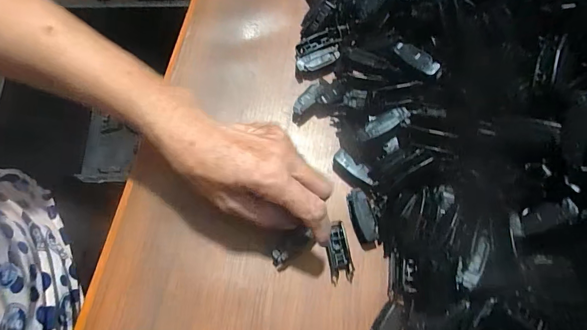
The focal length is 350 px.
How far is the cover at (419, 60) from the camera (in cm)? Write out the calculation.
Edge pixels: (394, 45), (438, 70)
Real size ~ 4.7 cm
Apparent size = sqrt((438 - 394)**2 + (70 - 45)**2) = 51 px
Depth = focal length * real size / apparent size = 350 * 4.7 / 51 = 32.3 cm
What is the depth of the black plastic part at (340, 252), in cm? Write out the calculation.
Edge pixels: (338, 220), (349, 281)
Real size ~ 5.5 cm
Apparent size = sqrt((349 - 338)**2 + (281 - 220)**2) = 62 px
Depth = focal length * real size / apparent size = 350 * 5.5 / 62 = 31.0 cm
